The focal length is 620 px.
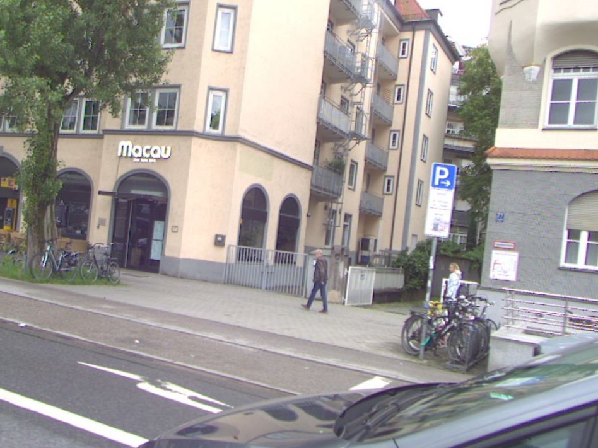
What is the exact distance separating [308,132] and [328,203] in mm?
6496

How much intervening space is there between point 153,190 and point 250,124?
4.41 m

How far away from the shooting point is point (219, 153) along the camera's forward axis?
2298cm

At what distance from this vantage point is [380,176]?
43.6 meters

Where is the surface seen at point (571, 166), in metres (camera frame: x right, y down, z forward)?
(7.39, -1.51, 18.40)

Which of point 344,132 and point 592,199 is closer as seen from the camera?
point 592,199

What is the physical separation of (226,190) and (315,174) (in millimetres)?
7407

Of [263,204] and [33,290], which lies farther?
[263,204]

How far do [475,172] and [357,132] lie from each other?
2073 cm

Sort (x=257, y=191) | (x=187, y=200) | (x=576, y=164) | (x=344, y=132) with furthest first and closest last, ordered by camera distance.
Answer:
(x=344, y=132) > (x=257, y=191) > (x=187, y=200) > (x=576, y=164)

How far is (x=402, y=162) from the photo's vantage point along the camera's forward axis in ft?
141

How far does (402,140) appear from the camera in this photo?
43.2 meters

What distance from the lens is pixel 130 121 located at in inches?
952

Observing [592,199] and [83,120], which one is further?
[83,120]

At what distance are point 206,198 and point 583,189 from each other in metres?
12.1

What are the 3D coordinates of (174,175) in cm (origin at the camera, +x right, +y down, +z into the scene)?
(-464, -174, 2276)

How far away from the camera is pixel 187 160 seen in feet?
74.0

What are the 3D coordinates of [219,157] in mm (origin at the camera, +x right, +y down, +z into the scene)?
(-2994, -2368, 22956)

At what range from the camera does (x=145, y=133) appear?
2332cm

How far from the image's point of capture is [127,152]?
77.3 feet

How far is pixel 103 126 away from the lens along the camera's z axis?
83.7 ft

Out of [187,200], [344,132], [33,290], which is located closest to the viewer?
[33,290]

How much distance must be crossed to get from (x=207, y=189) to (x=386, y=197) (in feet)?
73.4
